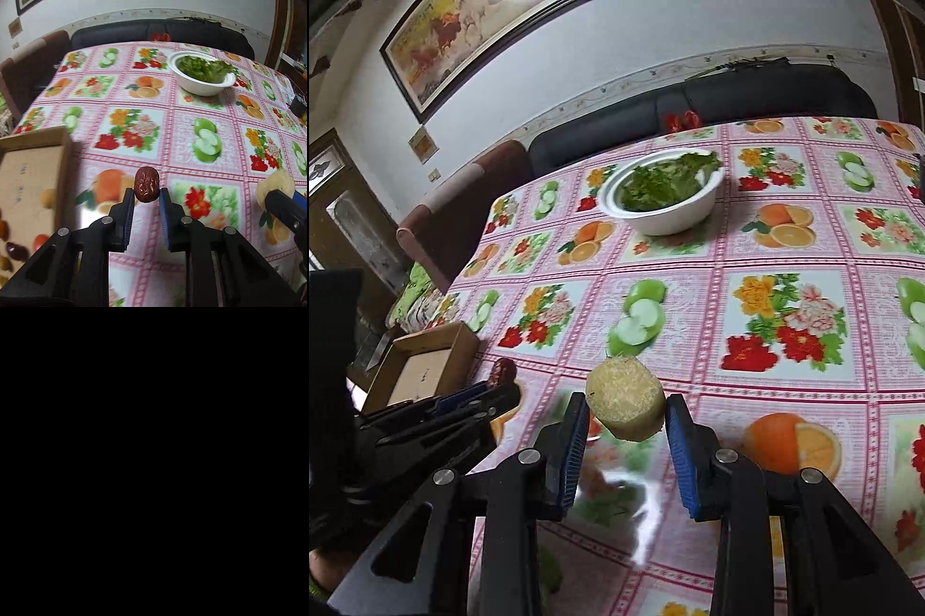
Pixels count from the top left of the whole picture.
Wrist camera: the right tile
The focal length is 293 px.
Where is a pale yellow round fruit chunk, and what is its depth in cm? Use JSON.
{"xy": [624, 403], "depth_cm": 10.7}
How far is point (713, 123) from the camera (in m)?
1.012
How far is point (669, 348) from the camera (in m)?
0.222
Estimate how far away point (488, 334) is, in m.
0.340
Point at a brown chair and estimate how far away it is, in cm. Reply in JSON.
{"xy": [461, 199], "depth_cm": 125.0}
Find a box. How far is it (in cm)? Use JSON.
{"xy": [428, 365], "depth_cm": 34.5}
